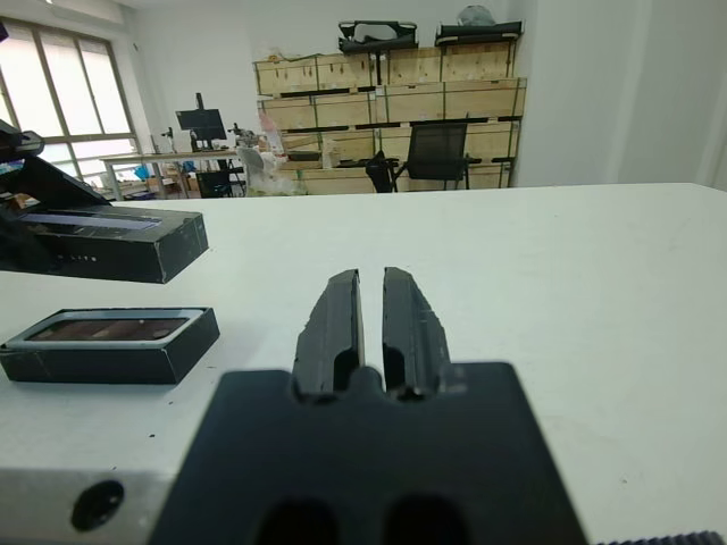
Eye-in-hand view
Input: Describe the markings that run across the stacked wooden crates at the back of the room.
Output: dark straps or bands
Input: How far is pixel (231, 183) from where the picture was taken?
Output: 3.822 m
Input: How far away does the chair at (437, 153) sit from the point where this was shot?
Output: 2.366 m
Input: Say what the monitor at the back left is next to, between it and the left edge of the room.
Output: The monitor is next to the large windows.
Input: What's the depth to the box at (108, 358)?
Output: 0.174 m
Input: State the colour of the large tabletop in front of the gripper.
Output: The large tabletop is white.
